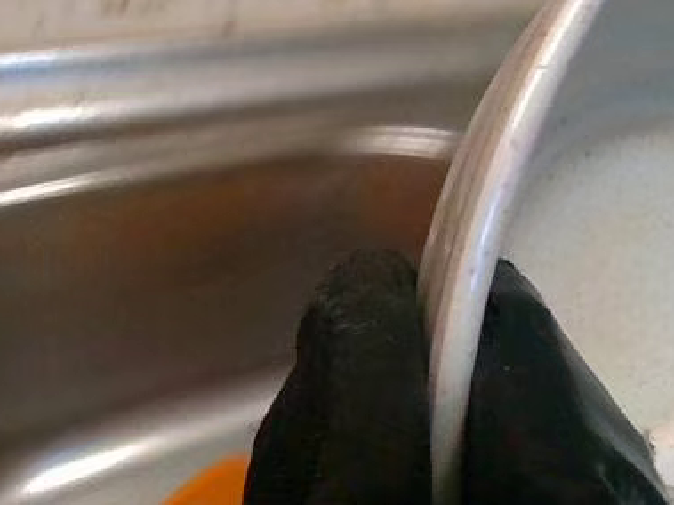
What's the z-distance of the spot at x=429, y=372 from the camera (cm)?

6.9 cm

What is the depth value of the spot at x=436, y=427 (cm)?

6.9 cm

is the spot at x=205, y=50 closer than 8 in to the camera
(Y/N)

N

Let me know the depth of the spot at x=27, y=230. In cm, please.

29.2 cm

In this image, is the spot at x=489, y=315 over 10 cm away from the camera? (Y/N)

N

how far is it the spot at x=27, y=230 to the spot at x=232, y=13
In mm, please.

158 mm

